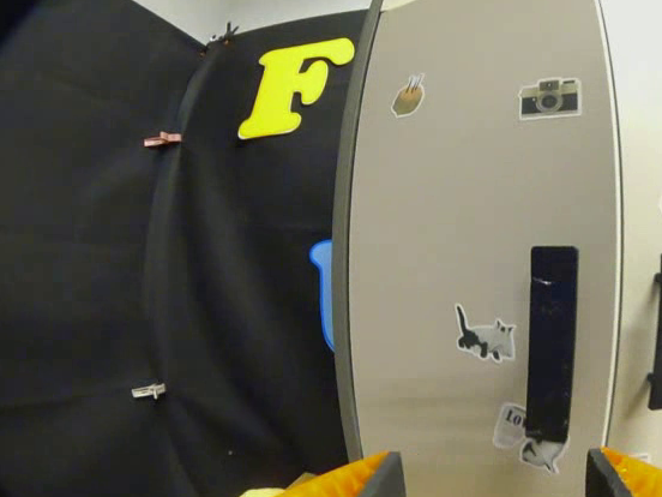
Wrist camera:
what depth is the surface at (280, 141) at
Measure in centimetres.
90.7 centimetres
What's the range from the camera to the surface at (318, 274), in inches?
32.9 inches
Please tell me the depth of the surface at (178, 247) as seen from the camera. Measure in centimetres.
95.9 centimetres
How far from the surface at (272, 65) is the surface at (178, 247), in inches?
22.9 inches
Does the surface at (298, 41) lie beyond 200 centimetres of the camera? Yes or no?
no
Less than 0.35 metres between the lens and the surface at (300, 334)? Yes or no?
no
